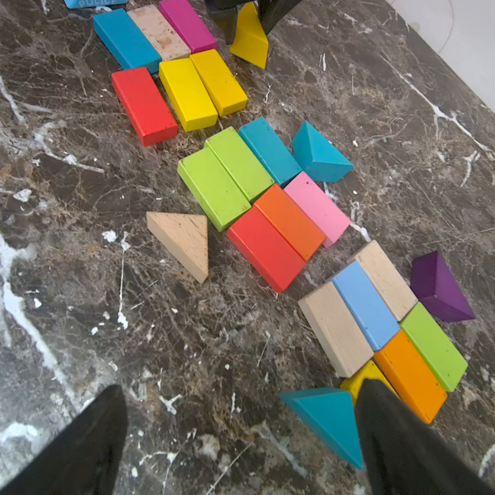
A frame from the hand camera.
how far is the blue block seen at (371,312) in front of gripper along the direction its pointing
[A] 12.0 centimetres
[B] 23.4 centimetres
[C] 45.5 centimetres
A
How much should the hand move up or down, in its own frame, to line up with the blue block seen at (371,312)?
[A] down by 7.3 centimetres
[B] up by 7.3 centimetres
A
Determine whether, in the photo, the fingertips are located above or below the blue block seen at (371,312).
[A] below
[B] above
A
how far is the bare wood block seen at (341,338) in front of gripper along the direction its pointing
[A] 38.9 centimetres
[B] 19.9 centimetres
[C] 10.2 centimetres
C
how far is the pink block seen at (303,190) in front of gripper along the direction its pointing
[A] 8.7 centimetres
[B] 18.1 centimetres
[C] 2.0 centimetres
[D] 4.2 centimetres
B
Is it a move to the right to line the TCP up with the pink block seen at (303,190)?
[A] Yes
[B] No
A
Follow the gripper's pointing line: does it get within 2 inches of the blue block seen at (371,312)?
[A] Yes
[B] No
B
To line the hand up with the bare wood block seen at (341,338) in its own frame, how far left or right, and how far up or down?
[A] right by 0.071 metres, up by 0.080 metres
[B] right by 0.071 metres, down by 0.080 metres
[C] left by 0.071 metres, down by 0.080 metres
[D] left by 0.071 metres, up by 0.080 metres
B
